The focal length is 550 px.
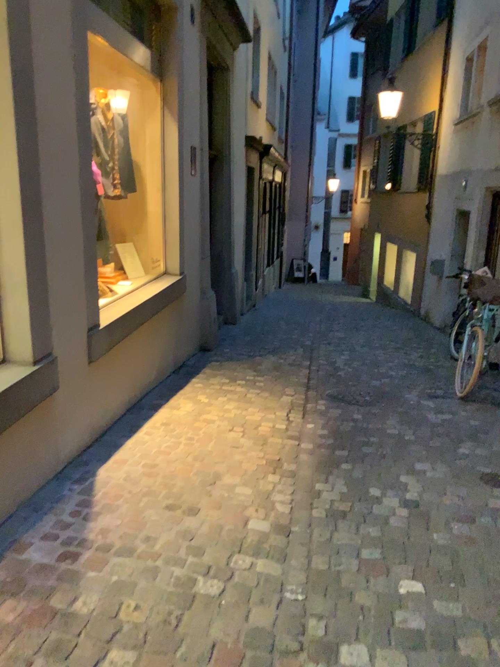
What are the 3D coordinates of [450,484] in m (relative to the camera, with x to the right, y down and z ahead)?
(1.14, 0.90, 3.12)

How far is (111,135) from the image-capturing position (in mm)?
4617

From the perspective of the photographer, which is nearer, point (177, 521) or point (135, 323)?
point (177, 521)

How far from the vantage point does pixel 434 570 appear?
2293 mm

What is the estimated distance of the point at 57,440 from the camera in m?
2.87

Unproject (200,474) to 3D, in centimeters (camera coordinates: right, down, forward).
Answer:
(-27, 83, 308)

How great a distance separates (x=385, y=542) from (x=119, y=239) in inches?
129

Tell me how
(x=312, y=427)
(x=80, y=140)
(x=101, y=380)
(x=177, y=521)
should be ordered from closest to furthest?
(x=177, y=521)
(x=80, y=140)
(x=101, y=380)
(x=312, y=427)

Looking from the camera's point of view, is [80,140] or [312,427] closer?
[80,140]

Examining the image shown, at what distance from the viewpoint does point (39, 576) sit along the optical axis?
2061 mm

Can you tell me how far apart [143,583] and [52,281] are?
1.47 m

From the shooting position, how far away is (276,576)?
222 centimetres

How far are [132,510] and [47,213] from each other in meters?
1.47

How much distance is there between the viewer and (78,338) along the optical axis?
302cm

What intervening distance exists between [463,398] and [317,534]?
108 inches

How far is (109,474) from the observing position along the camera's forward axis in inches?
117

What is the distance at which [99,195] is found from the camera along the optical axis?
14.7ft

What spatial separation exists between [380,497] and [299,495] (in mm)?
430

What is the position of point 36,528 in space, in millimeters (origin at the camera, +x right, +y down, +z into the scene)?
(-914, 872, 2373)

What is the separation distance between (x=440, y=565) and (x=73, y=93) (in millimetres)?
2783

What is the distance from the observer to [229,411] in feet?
14.0

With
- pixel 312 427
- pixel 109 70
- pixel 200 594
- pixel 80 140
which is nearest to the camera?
pixel 200 594

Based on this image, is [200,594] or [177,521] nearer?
[200,594]
